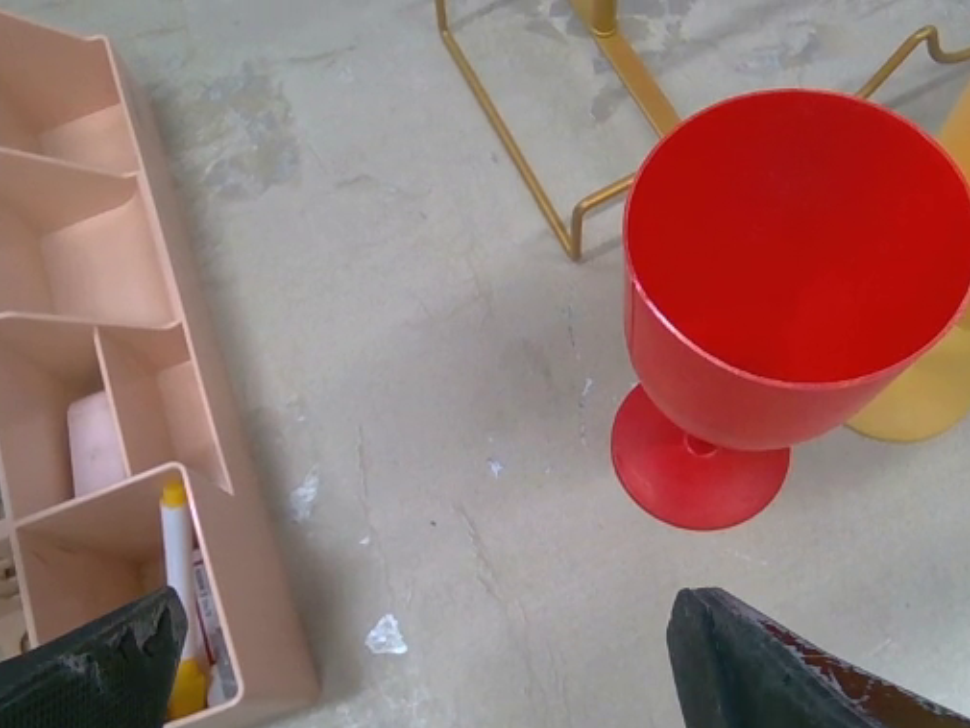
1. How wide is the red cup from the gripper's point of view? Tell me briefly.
Best guess: 3.1 inches.
